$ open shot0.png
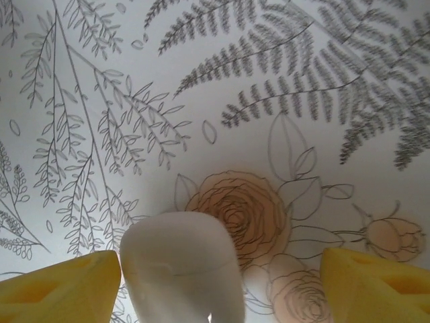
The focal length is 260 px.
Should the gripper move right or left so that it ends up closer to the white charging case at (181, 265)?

Left.

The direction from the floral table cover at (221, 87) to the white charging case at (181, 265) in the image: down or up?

Down.

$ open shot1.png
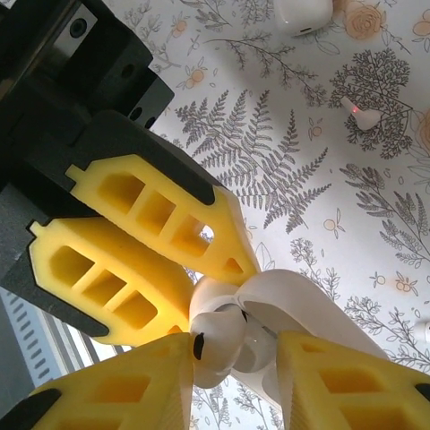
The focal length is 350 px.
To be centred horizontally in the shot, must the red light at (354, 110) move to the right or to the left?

Left.

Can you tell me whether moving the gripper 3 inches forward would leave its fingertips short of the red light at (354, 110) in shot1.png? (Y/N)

Y.

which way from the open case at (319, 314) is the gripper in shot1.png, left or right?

Left.

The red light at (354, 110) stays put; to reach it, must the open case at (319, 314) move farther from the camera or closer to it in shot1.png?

Farther.

